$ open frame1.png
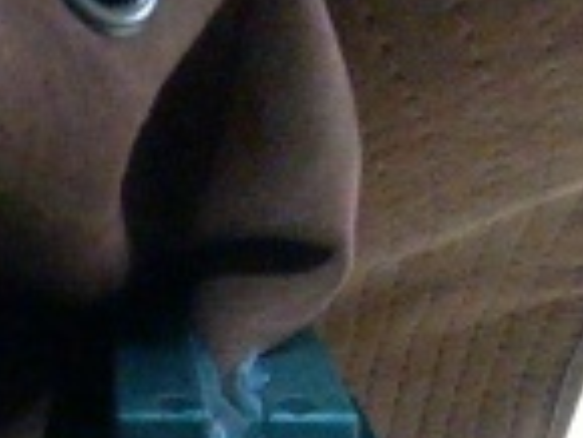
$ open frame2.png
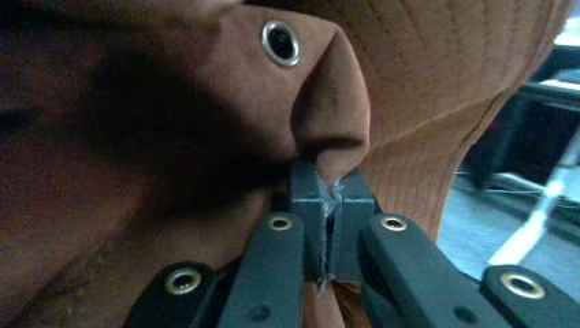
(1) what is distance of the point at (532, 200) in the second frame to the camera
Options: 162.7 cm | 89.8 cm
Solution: 162.7 cm
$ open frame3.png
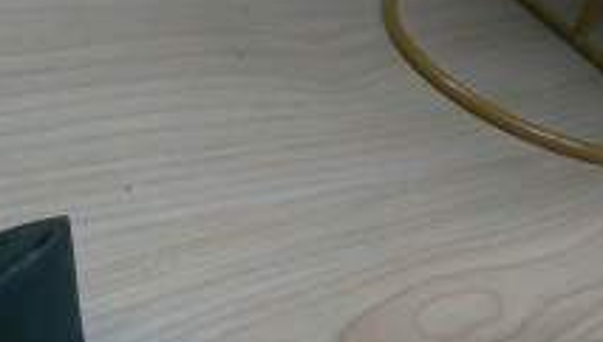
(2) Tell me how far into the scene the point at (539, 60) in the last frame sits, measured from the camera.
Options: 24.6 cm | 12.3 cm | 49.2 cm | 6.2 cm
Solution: 24.6 cm
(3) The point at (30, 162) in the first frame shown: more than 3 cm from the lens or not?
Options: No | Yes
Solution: Yes
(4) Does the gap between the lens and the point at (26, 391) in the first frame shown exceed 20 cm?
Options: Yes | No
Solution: No
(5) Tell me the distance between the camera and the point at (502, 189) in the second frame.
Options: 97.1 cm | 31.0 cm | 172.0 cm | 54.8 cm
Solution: 172.0 cm
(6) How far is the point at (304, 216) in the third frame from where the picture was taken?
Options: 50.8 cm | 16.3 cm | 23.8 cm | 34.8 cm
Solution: 16.3 cm
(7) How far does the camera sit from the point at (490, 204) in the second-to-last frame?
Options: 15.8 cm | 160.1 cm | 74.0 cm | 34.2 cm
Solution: 160.1 cm
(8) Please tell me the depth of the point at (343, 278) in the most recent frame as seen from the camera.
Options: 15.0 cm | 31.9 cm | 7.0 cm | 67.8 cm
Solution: 15.0 cm
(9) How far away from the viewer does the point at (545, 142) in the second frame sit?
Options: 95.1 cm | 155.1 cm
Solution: 155.1 cm
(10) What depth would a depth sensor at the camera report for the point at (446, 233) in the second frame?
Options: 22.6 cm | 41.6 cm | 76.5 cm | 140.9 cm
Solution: 140.9 cm
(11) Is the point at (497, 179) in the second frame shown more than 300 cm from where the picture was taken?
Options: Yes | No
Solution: No
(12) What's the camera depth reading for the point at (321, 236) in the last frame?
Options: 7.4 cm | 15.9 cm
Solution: 15.9 cm
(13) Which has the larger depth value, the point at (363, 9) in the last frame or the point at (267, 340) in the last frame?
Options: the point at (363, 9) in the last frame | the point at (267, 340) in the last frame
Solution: the point at (363, 9) in the last frame
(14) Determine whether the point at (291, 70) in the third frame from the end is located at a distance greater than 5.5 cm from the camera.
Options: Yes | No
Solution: Yes
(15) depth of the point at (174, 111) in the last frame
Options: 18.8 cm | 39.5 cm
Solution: 18.8 cm
